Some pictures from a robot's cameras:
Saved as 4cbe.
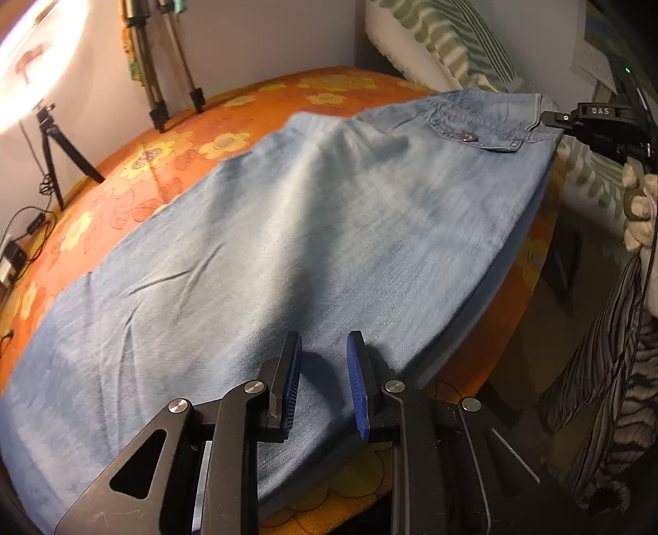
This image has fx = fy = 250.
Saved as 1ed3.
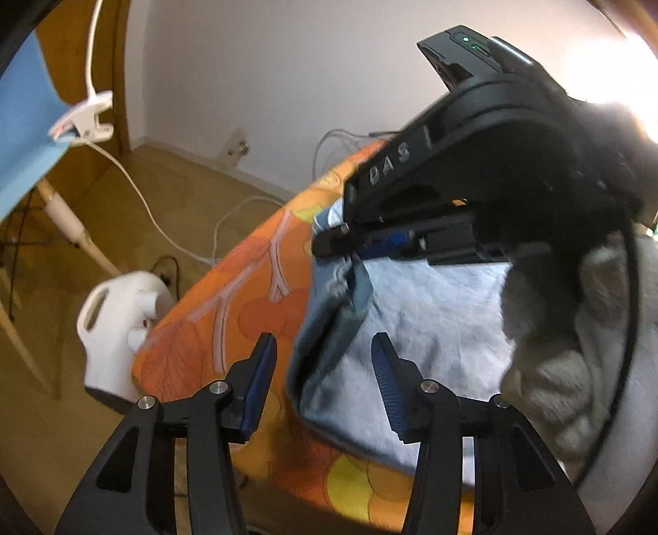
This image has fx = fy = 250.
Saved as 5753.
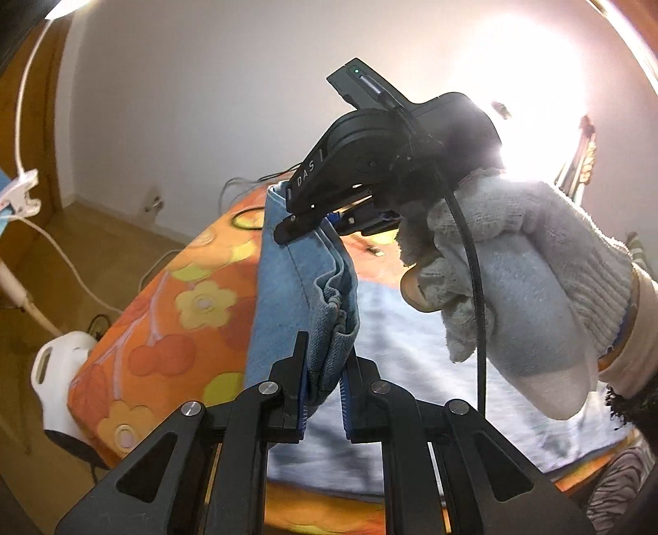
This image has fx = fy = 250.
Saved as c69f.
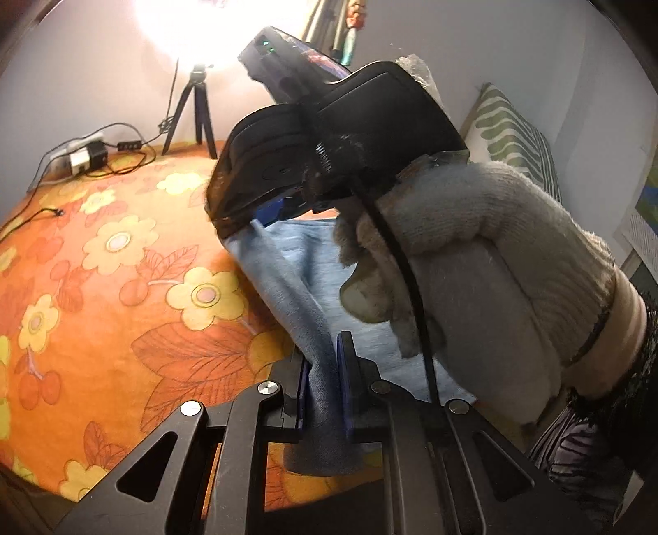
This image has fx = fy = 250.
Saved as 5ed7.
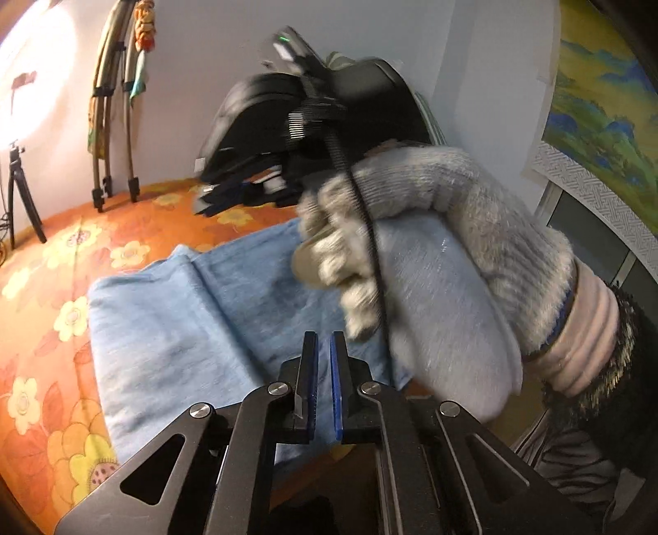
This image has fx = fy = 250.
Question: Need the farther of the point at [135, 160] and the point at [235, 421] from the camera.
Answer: That's the point at [135, 160].

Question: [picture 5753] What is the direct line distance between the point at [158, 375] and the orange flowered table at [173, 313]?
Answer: That's roughly 6.4 centimetres.

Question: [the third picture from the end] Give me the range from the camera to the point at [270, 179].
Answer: It's about 61.0 centimetres away.

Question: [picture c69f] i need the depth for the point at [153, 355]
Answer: Close to 16.4 centimetres.

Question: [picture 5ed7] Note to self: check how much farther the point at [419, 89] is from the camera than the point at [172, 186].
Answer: Around 33.9 centimetres deeper.

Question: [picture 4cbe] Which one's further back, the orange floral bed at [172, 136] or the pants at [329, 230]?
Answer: I think the orange floral bed.

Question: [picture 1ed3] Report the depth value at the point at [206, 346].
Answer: About 12.7 centimetres.

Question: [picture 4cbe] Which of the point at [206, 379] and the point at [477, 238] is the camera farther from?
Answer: The point at [477, 238] is the farther one.

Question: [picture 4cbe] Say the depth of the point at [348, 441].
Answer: I'd estimate 9.7 centimetres.

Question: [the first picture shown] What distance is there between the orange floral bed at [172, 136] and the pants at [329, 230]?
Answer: Just about 33.9 centimetres.

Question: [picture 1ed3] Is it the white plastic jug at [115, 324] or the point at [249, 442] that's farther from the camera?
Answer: The white plastic jug at [115, 324] sits farther back.

